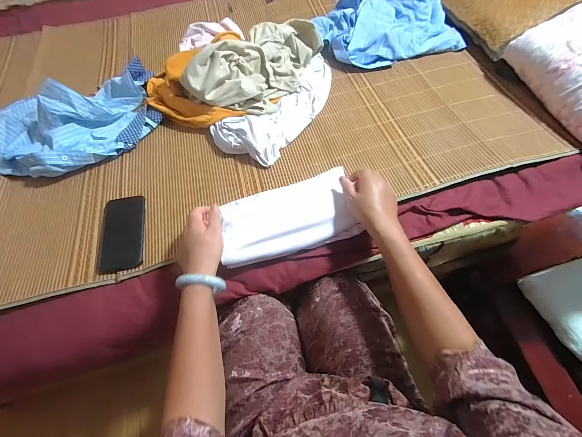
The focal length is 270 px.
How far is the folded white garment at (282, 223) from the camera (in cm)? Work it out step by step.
Edge pixels: (221, 261), (357, 220)
Actual size ≈ 27.4 cm
Size in the image = √((357 - 221)² + (261 - 220)²) = 142 px
Distance from the camera = focal length × actual size / size in the image = 270 × 27.4 / 142 = 52.1 cm
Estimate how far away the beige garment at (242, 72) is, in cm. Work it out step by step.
Edge pixels: (190, 98), (323, 44)
Actual size ≈ 36.6 cm
Size in the image = √((323 - 190)² + (98 - 44)²) = 144 px
Distance from the camera = focal length × actual size / size in the image = 270 × 36.6 / 144 = 68.6 cm
